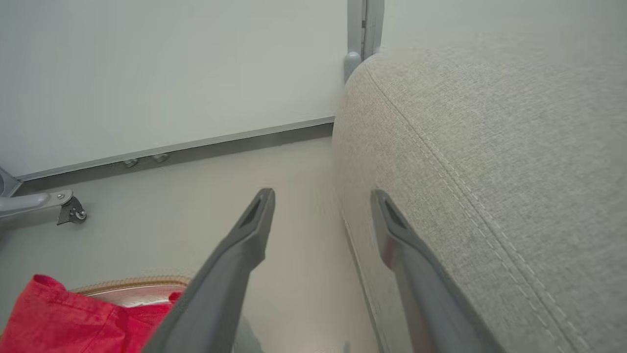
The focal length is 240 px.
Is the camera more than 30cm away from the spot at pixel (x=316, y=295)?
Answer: yes
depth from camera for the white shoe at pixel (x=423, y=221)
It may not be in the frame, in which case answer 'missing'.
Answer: missing
